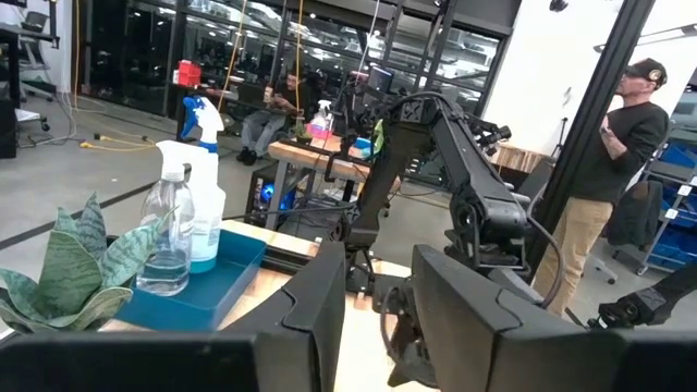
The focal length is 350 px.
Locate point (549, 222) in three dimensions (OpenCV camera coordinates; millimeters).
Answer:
(385, 45, 680)

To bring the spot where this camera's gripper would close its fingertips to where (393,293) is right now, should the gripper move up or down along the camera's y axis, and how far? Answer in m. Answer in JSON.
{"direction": "down", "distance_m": 0.100}

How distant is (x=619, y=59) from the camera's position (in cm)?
59.1

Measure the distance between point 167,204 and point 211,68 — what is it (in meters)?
4.69

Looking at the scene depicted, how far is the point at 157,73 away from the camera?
4815 millimetres

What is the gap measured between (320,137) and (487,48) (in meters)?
3.55

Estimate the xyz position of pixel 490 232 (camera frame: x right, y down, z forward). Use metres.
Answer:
(0.158, 0.037, 0.398)

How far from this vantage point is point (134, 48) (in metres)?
4.72

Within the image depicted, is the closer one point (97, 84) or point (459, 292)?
point (459, 292)

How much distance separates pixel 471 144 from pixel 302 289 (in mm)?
451

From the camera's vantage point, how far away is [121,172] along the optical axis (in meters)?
3.32

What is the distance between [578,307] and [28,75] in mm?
5955

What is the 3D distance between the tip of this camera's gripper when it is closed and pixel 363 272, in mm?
691

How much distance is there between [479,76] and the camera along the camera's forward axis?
15.898 feet

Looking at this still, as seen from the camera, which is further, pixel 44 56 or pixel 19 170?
pixel 44 56

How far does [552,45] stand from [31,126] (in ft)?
19.33

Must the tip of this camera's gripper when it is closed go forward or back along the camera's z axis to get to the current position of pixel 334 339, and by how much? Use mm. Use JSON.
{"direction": "back", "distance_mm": 29}

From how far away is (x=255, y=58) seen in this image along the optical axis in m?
4.63

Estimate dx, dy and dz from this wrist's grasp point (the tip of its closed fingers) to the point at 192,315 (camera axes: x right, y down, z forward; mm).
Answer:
(-238, 148, 395)

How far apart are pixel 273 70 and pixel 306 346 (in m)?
4.97

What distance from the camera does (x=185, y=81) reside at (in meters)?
4.05

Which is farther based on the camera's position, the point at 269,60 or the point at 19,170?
the point at 269,60

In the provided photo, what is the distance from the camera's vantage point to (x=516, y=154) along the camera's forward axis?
15.231 feet

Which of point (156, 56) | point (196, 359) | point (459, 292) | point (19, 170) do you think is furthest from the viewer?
point (156, 56)

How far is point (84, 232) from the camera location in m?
0.39

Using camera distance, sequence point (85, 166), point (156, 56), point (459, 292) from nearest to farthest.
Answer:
point (459, 292) < point (85, 166) < point (156, 56)

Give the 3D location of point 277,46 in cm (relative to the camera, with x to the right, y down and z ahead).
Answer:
(-95.5, -198.7, 455.9)
